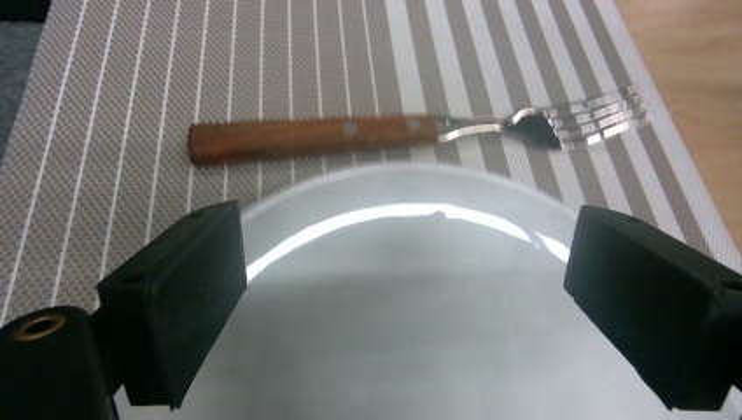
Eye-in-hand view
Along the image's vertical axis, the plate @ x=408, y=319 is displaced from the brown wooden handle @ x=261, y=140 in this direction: down.
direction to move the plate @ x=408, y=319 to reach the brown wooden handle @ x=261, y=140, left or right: left
